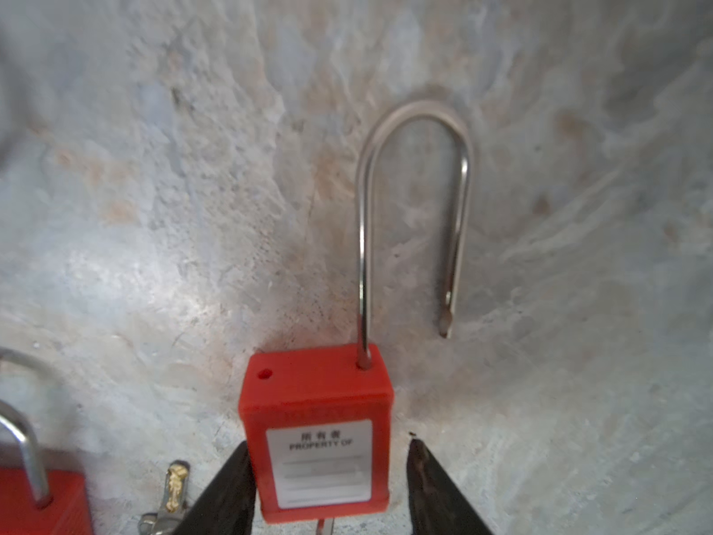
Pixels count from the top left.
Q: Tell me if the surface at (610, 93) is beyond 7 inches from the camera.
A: No
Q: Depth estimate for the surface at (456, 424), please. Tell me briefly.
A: Roughly 4.4 inches from the viewpoint.
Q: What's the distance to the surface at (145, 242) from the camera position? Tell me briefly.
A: That's 2.8 inches.
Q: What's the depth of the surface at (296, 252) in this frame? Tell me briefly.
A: 3.1 inches.
